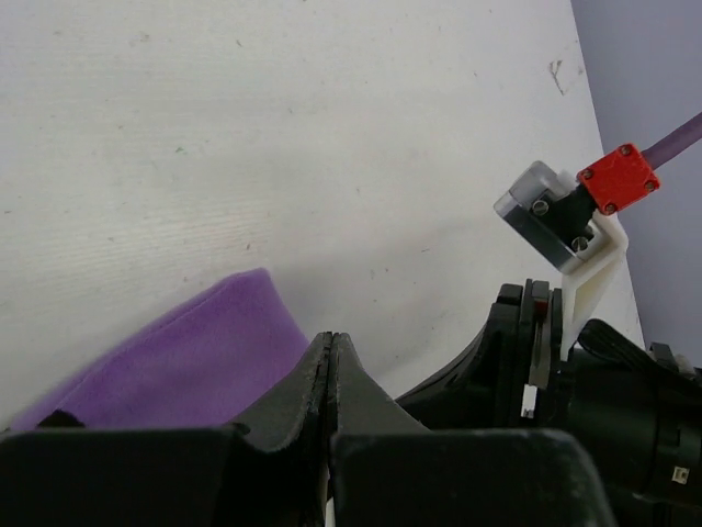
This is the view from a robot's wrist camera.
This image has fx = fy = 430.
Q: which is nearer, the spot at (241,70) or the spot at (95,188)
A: spot at (95,188)
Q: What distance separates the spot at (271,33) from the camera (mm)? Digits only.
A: 297
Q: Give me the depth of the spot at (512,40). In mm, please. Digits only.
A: 484
